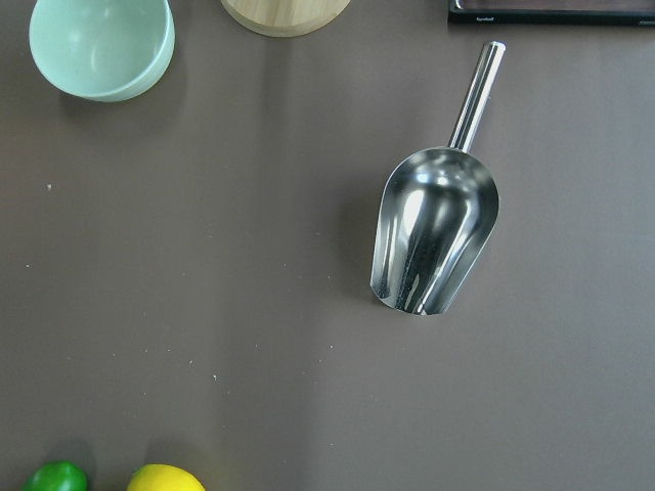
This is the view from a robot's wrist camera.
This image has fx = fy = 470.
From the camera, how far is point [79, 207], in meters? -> 0.475 m
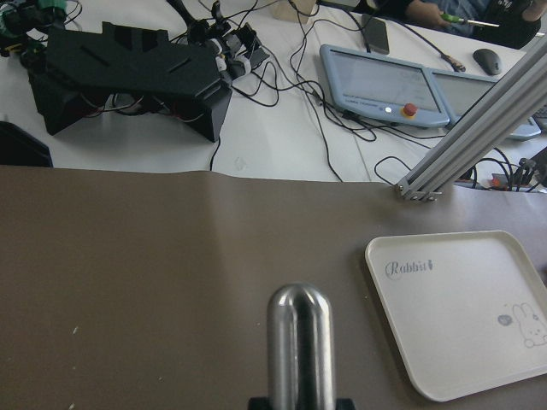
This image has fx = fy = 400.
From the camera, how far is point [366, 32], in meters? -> 1.093 m
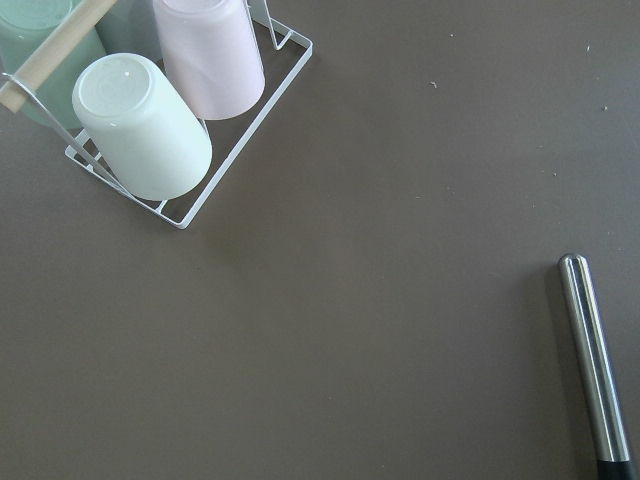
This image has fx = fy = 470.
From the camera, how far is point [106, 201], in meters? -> 0.433 m
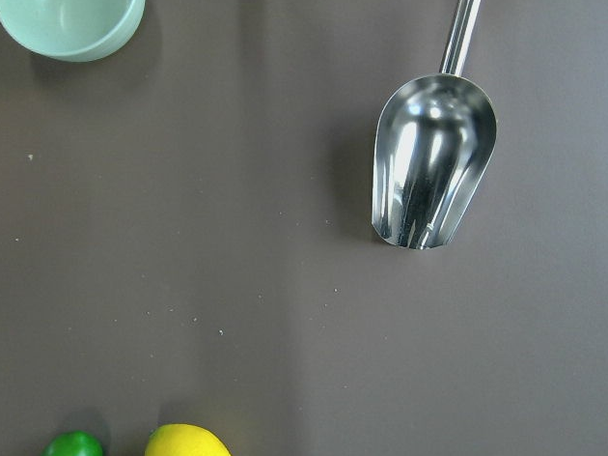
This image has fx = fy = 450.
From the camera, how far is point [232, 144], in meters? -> 0.426 m
